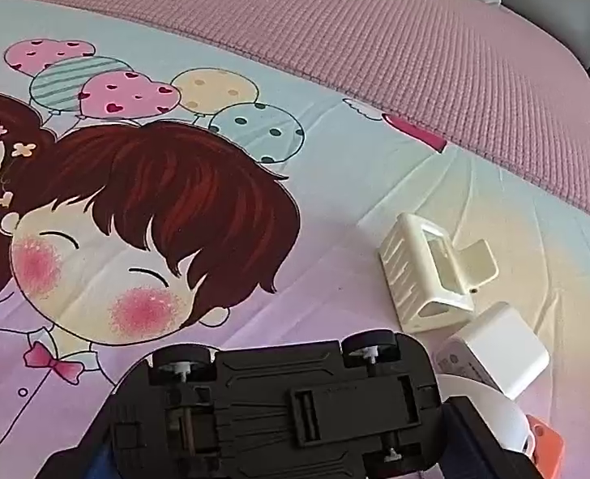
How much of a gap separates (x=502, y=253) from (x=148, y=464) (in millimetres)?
254

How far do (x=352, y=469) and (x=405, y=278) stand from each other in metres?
0.143

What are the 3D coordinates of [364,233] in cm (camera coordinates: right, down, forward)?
(3.7, -0.3, 26.6)

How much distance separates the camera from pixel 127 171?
9.88 inches

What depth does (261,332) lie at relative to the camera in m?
0.213

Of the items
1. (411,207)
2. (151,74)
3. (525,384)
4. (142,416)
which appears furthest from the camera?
(151,74)

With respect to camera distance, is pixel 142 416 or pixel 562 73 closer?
pixel 142 416

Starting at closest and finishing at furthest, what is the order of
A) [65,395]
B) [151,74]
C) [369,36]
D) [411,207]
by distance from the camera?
[65,395] < [411,207] < [151,74] < [369,36]

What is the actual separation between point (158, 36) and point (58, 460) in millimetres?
357

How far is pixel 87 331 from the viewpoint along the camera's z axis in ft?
0.641

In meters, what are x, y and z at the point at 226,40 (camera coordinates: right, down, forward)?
(-0.058, -0.172, 0.405)

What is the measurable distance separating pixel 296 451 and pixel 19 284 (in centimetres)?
16.1

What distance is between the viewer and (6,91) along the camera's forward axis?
0.269 meters

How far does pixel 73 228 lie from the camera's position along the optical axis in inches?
8.65

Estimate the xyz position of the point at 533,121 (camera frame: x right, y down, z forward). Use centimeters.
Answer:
(23.3, -11.8, 44.0)

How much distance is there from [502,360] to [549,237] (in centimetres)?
14.4

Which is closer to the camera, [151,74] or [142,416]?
[142,416]

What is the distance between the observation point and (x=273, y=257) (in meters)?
0.240

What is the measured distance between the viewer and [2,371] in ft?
0.569

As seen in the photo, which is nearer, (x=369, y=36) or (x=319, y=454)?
(x=319, y=454)

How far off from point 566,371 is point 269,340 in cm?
16.8

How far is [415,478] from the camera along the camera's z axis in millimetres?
188

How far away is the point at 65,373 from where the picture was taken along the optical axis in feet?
0.595
